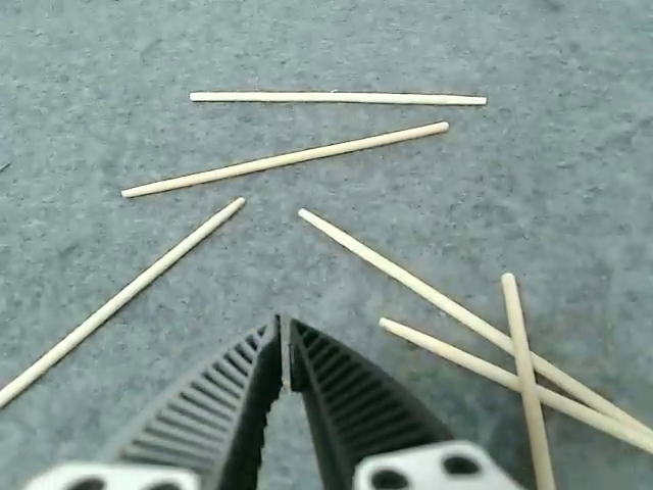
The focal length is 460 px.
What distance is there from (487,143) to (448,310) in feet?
0.274

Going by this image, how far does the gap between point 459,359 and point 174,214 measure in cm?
12.4

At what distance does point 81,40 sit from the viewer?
0.253 m

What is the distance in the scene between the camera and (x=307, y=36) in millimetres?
247

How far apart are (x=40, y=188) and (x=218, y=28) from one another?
12.5 cm

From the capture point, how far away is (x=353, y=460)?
3.07 inches

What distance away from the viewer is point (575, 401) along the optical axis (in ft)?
0.515

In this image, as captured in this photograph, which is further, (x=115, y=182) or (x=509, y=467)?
(x=115, y=182)

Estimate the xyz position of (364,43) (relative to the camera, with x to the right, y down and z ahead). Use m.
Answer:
(0.025, -0.103, 0.243)

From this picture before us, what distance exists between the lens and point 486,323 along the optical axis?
6.56 inches

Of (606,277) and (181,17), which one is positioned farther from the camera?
(181,17)

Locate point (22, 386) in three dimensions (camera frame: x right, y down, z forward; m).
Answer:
(-0.101, 0.050, 0.161)

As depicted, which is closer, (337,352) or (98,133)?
(337,352)

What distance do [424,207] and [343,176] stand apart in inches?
1.46

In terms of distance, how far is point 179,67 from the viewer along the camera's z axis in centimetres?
23.8

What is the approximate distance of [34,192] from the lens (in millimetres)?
200

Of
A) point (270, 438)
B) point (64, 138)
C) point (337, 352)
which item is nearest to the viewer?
point (337, 352)

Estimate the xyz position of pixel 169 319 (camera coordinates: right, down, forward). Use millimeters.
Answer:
(-54, 29, 171)

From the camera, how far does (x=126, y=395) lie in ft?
0.524

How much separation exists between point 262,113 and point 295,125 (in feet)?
0.057

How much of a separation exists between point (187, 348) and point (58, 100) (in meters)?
0.148

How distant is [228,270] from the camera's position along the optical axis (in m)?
0.180

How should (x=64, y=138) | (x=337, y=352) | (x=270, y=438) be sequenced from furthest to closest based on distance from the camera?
(x=64, y=138) → (x=270, y=438) → (x=337, y=352)
